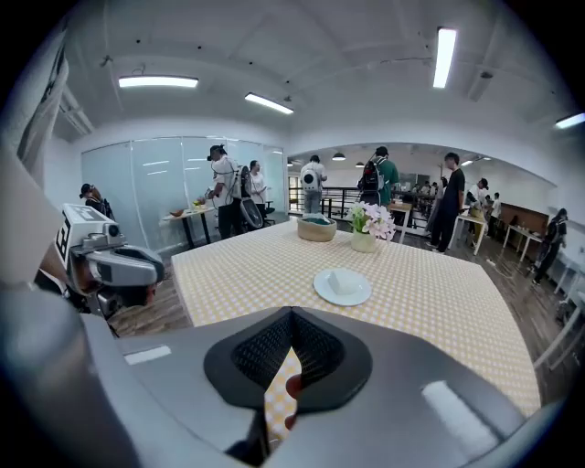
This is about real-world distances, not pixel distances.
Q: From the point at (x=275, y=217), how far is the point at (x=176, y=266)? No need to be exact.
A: about 4.09 metres
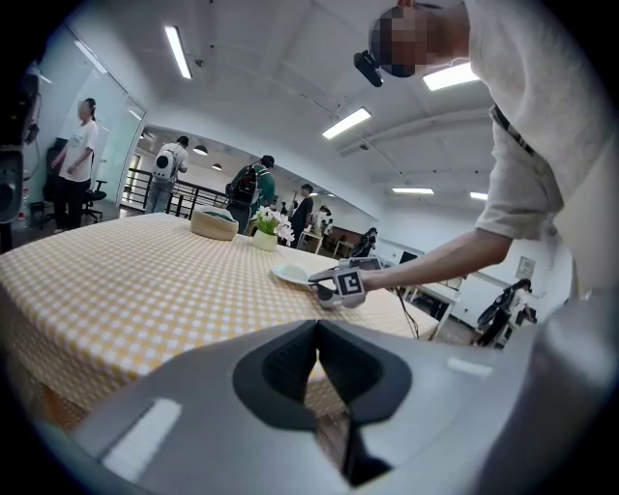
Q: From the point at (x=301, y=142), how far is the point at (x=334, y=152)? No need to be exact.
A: about 1.04 metres
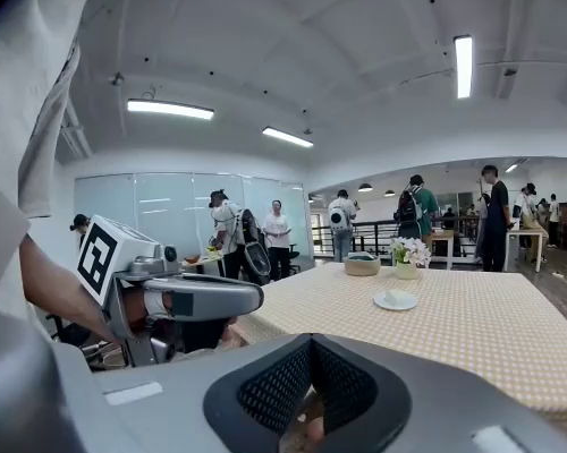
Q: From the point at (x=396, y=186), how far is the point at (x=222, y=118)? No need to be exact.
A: about 5.12 metres
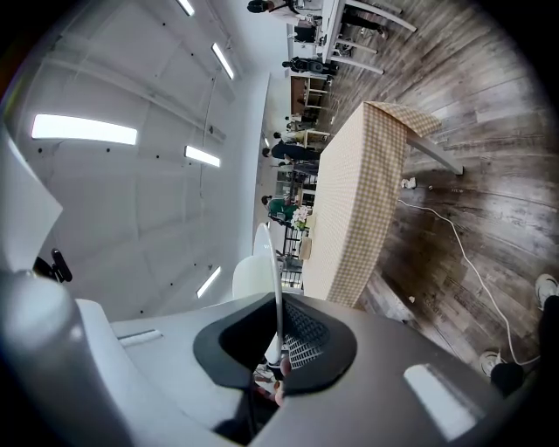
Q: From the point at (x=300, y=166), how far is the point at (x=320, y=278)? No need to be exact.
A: about 3.30 metres
